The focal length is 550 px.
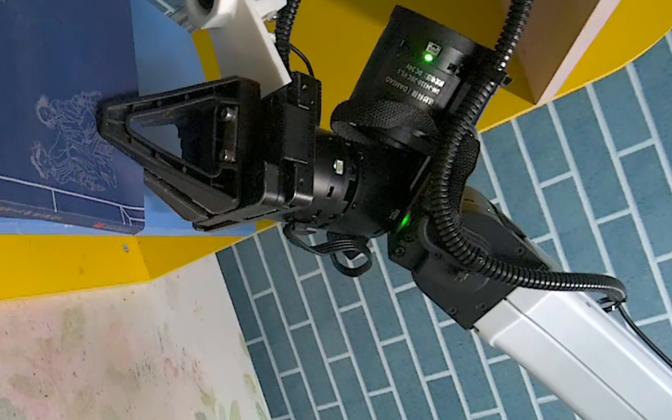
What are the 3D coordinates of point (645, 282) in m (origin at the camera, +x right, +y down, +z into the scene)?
(0.355, 0.091, 0.772)

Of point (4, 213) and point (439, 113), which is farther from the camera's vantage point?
point (439, 113)

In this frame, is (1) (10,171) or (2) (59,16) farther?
(2) (59,16)

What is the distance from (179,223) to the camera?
12.83 inches

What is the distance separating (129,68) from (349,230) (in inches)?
6.05

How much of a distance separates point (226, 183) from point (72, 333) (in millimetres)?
261

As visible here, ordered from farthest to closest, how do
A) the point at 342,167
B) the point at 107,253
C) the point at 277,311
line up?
1. the point at 277,311
2. the point at 107,253
3. the point at 342,167

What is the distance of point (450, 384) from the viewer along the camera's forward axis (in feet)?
2.654

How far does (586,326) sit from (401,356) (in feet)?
1.625

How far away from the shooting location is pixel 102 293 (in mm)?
499

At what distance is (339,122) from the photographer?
13.13 inches

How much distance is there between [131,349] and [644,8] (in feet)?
1.604

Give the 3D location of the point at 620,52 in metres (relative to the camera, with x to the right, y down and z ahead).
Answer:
(0.201, -0.102, 0.508)

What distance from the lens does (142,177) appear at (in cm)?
26.2

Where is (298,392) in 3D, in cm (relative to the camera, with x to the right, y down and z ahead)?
(-5.9, 27.0, 84.8)

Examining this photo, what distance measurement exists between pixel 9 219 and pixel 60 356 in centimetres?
25.2

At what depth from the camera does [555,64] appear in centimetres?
42.1

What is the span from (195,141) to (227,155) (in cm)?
2.4

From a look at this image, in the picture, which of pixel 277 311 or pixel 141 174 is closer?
pixel 141 174

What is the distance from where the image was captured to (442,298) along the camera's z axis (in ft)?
1.116

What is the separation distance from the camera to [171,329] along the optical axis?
0.597 metres

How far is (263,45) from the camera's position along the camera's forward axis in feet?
0.992

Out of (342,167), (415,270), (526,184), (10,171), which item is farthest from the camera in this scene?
(526,184)
